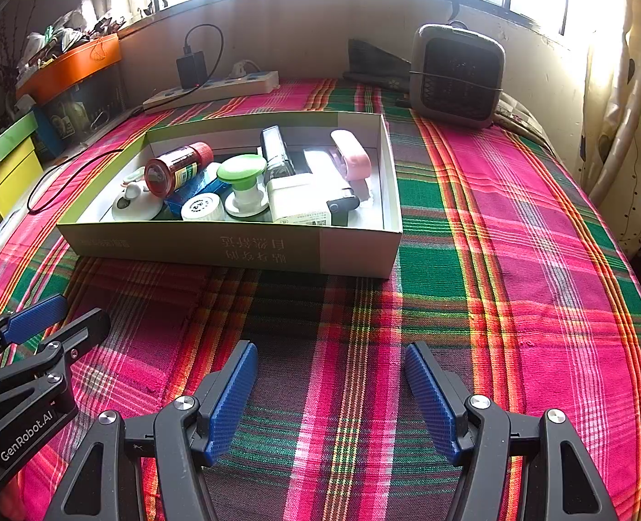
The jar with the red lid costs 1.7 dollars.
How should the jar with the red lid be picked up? Grip its body gently but firmly.
Quick check: how far is the black stapler-like bar at pixel (278, 151) from the white round gadget at pixel (136, 203) (cm)? 11.4 cm
camera to the grey fan heater at pixel (459, 75) distance pls
Answer in cm. 25.3 cm
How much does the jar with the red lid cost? 1.7 dollars
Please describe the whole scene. A shallow open box full of small items, including a red-lidded jar and a green-topped object, sits on a table with a colorful cloth. Behind it are a power strip with a black plug and a boxy grey device near a window. Black gripper jaws with blue pads reach in from the bottom and left of the view.
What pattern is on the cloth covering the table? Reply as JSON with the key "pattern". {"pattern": "plaid"}
In this photo, does the red-capped spice jar at pixel (177, 169) lie less than 10 cm from the point the shot was taken from? Answer yes or no. No
Taking depth into account, what's the distance between the power strip at pixel (214, 89) and the shallow green cardboard box at pixel (239, 247) (cm)? 39.8 cm
